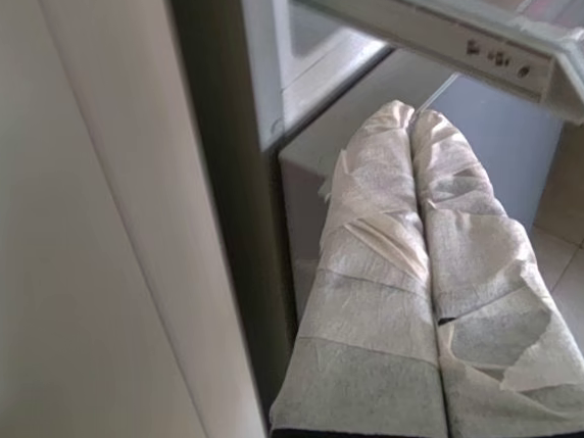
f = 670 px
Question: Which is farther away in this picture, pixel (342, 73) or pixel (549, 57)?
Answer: Pixel (342, 73)

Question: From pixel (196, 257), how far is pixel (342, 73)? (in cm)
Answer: 17.5 cm

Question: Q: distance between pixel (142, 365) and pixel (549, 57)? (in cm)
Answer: 34.3 cm

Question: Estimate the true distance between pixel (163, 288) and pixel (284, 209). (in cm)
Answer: 10.3 cm

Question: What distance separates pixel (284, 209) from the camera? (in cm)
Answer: 49.9 cm

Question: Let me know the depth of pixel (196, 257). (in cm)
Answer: 48.3 cm

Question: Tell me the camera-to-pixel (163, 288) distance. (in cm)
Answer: 46.8 cm

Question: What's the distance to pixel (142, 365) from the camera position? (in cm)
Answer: 49.2 cm

